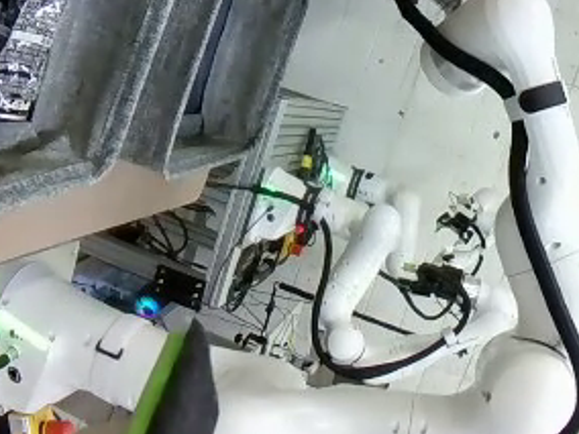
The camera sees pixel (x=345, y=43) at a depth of 367.6 cm.
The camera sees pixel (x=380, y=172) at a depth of 373.3 cm.
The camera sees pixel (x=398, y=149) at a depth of 369.4 cm.
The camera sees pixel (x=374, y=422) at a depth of 80.8 cm.
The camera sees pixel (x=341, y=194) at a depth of 215.8 cm.
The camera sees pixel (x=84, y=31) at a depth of 57.7 cm.
